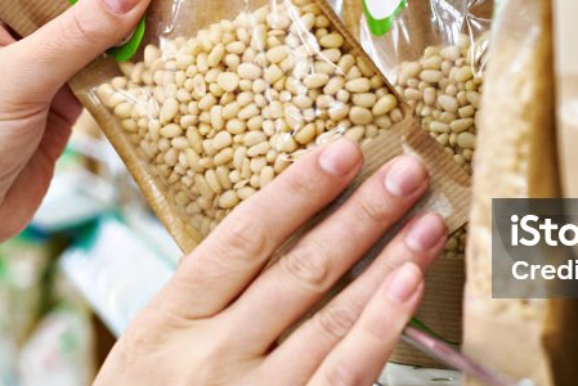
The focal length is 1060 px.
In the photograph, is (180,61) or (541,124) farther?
(180,61)

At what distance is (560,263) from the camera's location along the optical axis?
0.56 meters

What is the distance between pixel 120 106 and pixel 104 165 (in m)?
1.06

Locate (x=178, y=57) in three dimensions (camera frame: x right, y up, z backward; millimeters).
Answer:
(-82, 101, -788)

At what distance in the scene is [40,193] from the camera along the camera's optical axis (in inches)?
46.4

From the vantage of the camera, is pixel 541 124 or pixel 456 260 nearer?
pixel 541 124

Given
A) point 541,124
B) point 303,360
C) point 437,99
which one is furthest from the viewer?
point 437,99

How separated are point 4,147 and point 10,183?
4.0 inches

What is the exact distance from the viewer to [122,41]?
819 millimetres

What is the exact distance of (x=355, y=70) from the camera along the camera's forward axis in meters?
0.75

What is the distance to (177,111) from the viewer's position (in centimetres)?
78

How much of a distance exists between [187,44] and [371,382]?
0.95ft

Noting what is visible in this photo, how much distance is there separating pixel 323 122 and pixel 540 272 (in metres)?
0.23

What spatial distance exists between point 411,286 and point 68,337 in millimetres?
1433

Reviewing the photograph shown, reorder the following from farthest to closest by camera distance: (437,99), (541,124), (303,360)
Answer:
1. (437,99)
2. (303,360)
3. (541,124)

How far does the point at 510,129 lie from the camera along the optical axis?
575mm

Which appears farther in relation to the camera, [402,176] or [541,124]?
[402,176]

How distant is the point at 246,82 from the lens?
76 cm

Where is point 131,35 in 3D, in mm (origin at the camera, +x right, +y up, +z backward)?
(-120, 121, -813)

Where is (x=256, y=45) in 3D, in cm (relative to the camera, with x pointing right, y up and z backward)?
(-2, 11, -76)

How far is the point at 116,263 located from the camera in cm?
133

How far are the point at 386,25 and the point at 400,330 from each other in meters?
0.31

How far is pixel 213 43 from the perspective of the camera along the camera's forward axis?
77 centimetres
